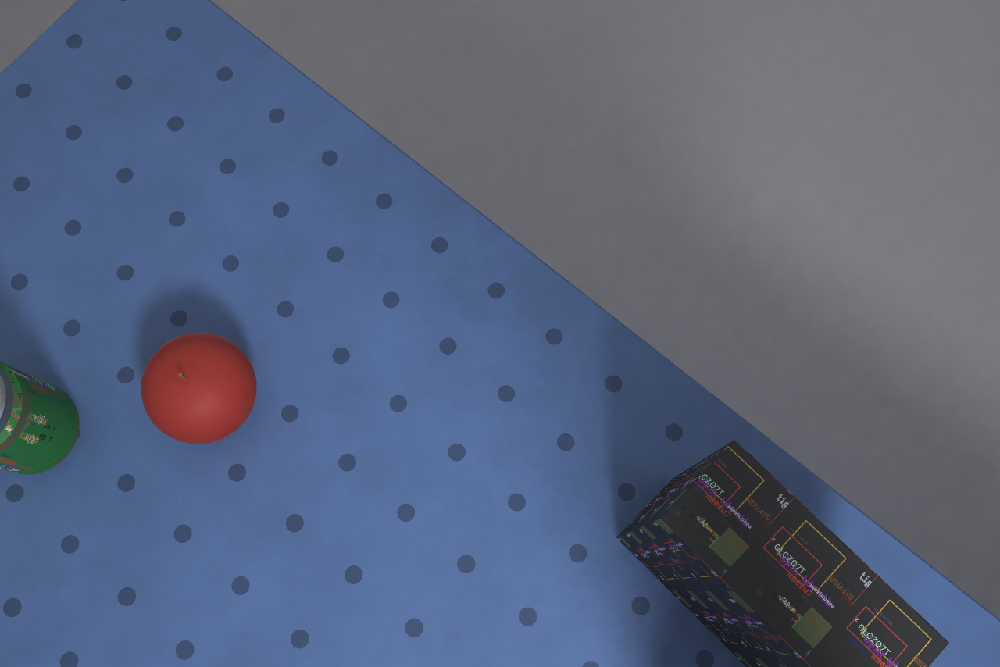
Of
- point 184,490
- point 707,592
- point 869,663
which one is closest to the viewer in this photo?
point 869,663

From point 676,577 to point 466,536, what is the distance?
0.551ft

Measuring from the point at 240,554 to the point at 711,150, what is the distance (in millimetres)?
1091

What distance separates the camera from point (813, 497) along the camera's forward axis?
2.533ft

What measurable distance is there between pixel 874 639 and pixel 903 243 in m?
1.141

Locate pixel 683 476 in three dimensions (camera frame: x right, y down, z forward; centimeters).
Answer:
(12.4, 9.6, 68.6)

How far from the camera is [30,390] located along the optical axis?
0.700m

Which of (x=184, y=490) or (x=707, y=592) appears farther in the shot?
(x=184, y=490)

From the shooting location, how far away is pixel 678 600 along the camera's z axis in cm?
75.3

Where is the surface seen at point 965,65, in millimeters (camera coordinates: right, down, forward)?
(747, -430, 1639)

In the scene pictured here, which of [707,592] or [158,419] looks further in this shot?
[158,419]

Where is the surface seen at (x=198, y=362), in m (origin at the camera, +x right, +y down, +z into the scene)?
(-0.212, 0.021, 0.720)

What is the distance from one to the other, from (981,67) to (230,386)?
140.8 centimetres

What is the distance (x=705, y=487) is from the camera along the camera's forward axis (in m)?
0.567

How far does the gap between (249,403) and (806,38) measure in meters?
1.249

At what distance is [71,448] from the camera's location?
77.1 cm

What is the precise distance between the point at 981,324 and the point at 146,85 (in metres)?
1.242

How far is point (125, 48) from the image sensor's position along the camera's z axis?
861 mm

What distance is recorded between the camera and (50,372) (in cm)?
79.3

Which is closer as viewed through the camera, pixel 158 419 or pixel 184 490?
pixel 158 419

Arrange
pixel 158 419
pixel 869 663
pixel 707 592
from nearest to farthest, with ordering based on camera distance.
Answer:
pixel 869 663 → pixel 707 592 → pixel 158 419

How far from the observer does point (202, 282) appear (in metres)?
0.811

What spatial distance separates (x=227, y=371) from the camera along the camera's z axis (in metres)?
0.726
